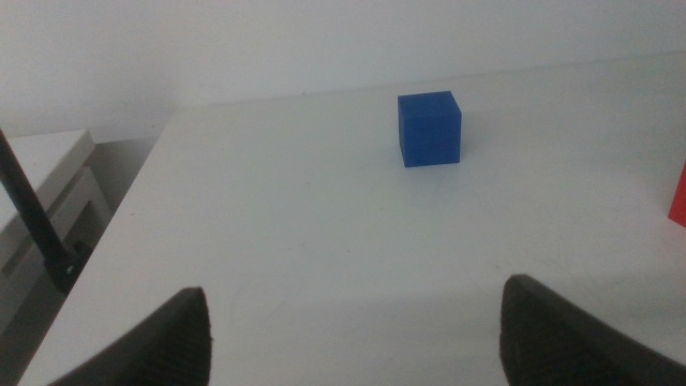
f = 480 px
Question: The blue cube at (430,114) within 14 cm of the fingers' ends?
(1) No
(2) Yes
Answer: 1

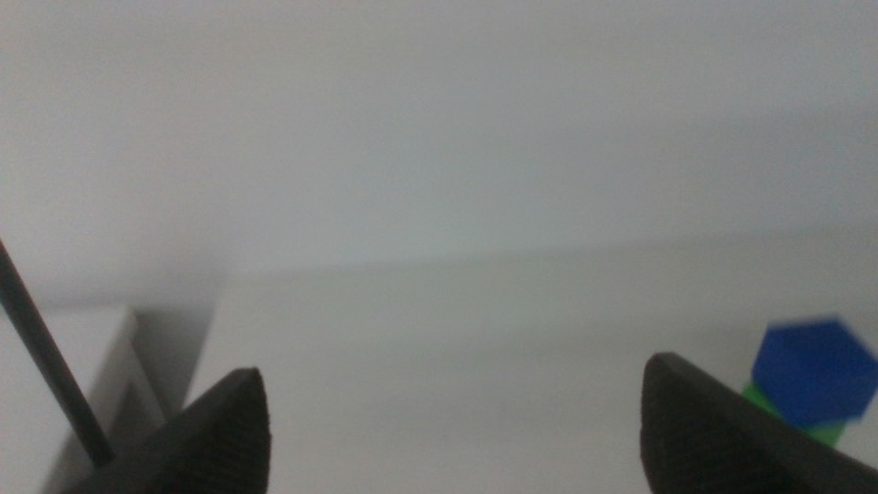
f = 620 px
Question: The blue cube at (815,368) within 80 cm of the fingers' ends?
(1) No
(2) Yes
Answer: 2

